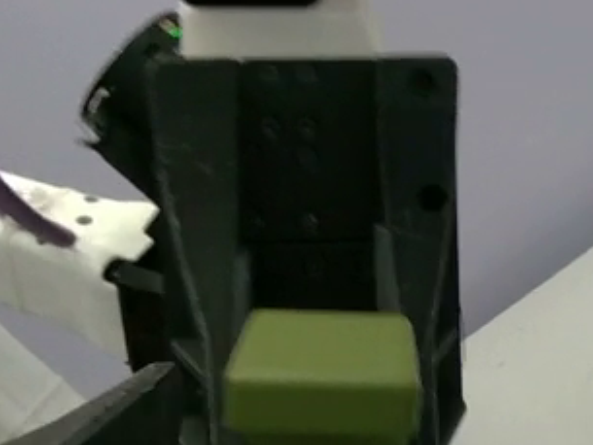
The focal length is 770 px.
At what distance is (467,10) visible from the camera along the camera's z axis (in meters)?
0.737

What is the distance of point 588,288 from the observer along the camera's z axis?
0.735 m

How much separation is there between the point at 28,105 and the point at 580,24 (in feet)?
1.733

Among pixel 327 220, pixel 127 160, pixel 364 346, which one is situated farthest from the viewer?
pixel 127 160

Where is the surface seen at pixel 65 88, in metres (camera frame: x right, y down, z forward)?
(-0.198, -0.115, 0.710)

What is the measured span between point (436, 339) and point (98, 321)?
223mm

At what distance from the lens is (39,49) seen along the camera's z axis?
27.60 inches

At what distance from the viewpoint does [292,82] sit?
224 millimetres

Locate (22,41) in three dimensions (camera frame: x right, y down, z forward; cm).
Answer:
(-22.8, -15.1, 69.7)

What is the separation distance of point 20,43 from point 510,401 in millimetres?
522

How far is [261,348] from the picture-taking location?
0.146 metres

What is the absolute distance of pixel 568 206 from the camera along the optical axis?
795mm

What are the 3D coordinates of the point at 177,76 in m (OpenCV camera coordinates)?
(-0.031, -0.039, 0.215)

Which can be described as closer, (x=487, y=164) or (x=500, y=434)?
(x=500, y=434)

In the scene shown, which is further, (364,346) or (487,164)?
(487,164)

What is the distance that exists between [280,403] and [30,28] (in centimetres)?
63.1

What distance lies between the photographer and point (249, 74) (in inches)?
8.81

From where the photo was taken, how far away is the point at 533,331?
0.728m

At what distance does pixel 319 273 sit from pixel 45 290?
204mm

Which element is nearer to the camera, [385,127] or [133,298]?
[385,127]

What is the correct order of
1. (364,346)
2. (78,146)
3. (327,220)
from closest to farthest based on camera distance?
(364,346) → (327,220) → (78,146)

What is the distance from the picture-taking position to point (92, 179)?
2.396ft

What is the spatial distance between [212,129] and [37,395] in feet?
1.103
